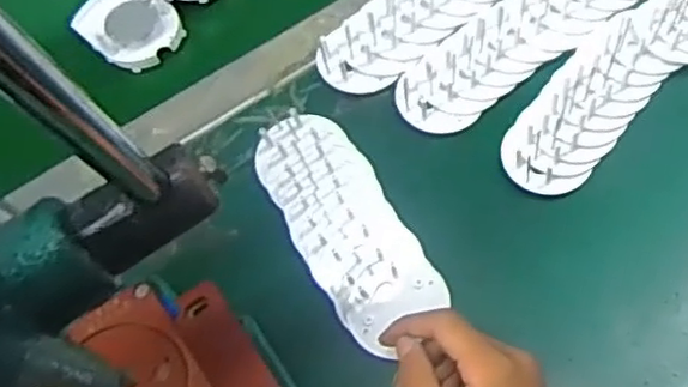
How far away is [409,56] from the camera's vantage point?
1.848 feet

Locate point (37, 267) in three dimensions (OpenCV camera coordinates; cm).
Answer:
(-9.2, 2.4, 26.9)

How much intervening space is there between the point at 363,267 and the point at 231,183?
0.121m

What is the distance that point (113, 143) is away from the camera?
0.821ft

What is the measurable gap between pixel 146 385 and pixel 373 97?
0.852 feet

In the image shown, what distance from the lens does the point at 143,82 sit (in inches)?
24.15

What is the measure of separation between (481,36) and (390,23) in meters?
0.070

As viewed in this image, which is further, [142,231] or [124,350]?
[124,350]

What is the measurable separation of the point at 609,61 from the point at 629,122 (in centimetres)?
4.5

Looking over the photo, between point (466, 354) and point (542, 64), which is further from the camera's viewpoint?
point (542, 64)

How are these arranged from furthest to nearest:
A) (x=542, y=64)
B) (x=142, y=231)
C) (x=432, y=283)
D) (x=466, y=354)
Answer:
(x=542, y=64) > (x=432, y=283) > (x=466, y=354) > (x=142, y=231)

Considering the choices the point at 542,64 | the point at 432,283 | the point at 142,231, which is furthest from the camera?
the point at 542,64

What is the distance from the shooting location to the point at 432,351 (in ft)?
1.388

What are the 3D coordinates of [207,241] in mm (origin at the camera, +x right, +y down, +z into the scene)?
(-84, 33, 536)

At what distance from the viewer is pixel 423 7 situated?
56.5cm

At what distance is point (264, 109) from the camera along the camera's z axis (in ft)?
1.866

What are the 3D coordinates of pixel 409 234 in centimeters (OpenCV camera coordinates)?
(4.5, 2.6, 49.1)

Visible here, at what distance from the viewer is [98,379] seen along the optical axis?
0.980ft

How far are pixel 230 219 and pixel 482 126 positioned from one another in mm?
183

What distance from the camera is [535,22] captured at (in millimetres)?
537

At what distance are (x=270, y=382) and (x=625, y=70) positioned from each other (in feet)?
1.010

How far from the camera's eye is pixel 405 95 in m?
0.539

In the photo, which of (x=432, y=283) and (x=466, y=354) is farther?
(x=432, y=283)
